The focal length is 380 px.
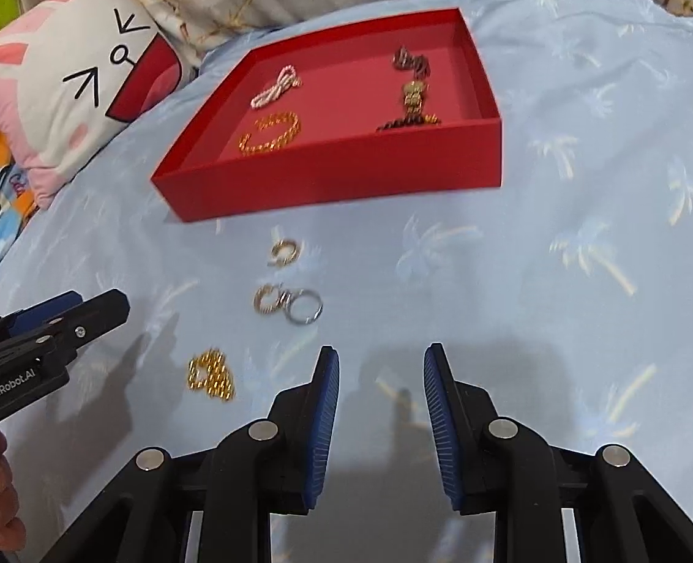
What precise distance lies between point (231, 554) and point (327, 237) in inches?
7.73

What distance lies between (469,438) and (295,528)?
0.348ft

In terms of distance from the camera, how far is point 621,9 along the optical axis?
0.275 meters

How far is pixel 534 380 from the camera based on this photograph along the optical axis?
0.480ft

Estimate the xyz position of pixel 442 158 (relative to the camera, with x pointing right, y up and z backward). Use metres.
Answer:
(0.054, 0.071, -0.204)

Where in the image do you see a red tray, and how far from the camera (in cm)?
(330, 177), 22.8 cm

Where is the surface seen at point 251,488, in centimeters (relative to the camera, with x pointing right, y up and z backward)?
(-1.9, -3.9, -6.3)

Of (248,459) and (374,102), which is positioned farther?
(374,102)

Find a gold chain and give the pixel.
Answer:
(210, 373)

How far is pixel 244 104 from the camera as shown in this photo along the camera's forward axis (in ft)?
1.201

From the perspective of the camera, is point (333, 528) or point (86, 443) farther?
point (86, 443)

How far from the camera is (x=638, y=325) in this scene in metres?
0.141

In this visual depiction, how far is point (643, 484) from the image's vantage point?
0.051 meters

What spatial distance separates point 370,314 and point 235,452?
0.409 ft

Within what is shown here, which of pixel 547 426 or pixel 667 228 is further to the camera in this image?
pixel 667 228

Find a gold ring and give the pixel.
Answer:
[284, 254]

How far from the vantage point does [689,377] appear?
0.382 ft

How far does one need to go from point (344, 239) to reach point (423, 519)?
158 millimetres

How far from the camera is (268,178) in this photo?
23.4cm

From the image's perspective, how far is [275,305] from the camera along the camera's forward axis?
0.211 m
